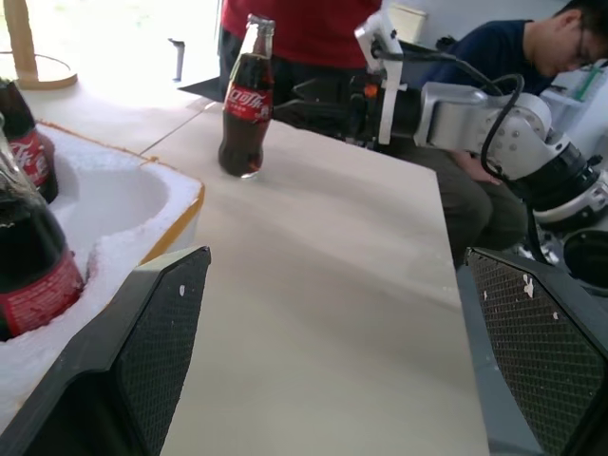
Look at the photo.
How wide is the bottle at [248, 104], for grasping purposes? around 5.2 cm
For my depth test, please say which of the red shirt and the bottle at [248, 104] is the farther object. the red shirt
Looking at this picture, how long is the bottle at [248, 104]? around 18.0 cm
